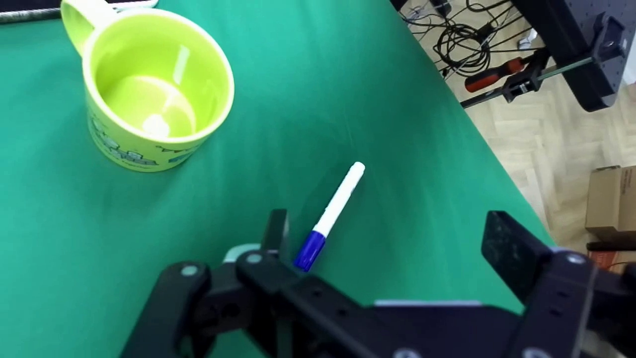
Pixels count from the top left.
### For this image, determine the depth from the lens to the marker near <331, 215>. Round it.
14 inches.

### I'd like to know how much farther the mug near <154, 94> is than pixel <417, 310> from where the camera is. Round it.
The gap is 8 inches.

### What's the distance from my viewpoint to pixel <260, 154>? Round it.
14 inches from the camera.

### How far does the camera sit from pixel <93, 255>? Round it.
Roughly 10 inches.

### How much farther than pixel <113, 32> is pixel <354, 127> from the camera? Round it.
Pixel <354, 127> sits 8 inches further back.

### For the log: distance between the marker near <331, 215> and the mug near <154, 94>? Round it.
Just about 7 inches.

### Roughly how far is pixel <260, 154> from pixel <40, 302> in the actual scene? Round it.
8 inches or so.

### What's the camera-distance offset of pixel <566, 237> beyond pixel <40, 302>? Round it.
Pixel <566, 237> is 75 inches farther back.

